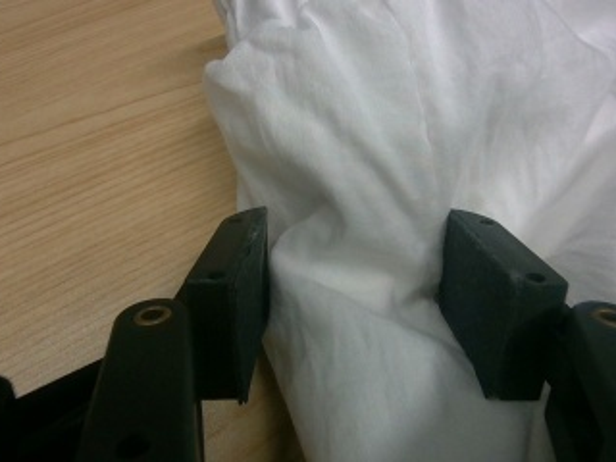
Is the gap between the camera and the spot at <60, 308> smaller than 20 cm? Answer in JSON.
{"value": true}

Is the gap between the camera and the spot at <18, 172> smaller than 9 cm? Answer in JSON.
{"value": false}

Is the gap between the camera and the spot at <543, 276> smaller than 10 cm? Answer in JSON.
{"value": true}

Is the gap between the camera and the spot at <566, 389> smaller than 4 cm? Answer in JSON.
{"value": false}

Is the gap between the camera and the spot at <205, 151> smaller than 27 cm? Answer in JSON.
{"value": true}

